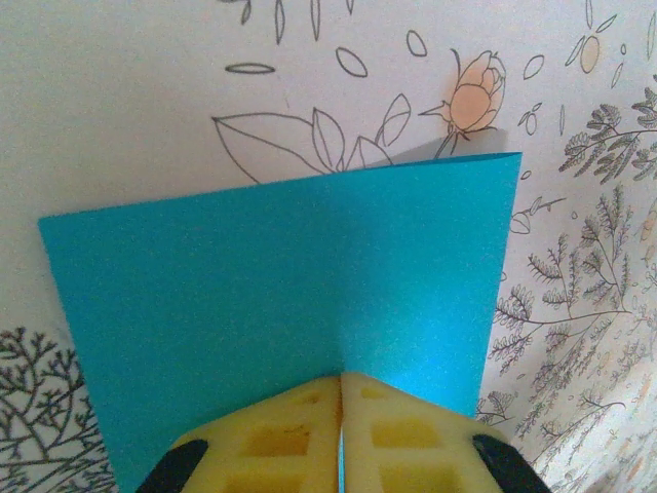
The distance from the camera to point (x=353, y=370) exceeds that to point (x=184, y=227) by 30 millimeters.
The distance from the camera to point (x=550, y=351) exceeds that to point (x=550, y=238) by 27 millimeters.
The distance from the camera to point (x=615, y=261) exceeds that to point (x=542, y=108) by 58 millimeters.
The distance from the camera to point (x=254, y=207) is 67 millimeters.
The vector from point (x=353, y=370) to point (x=542, y=108) has a length of 83 millimeters.
